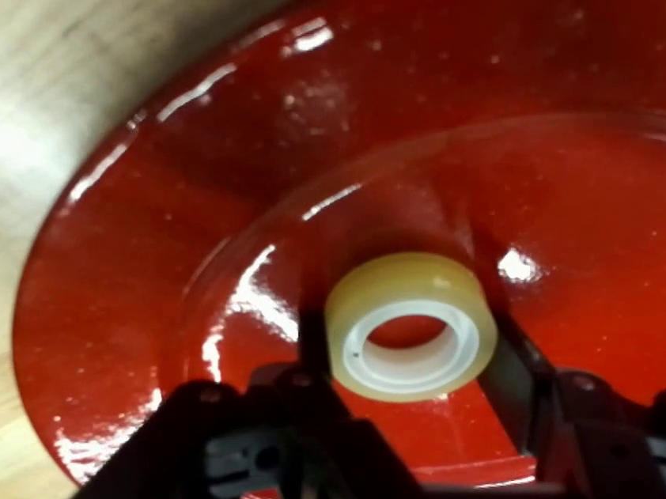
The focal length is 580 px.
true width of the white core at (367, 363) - 4 cm.
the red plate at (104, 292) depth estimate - 15 cm.
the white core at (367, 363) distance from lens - 16 cm.
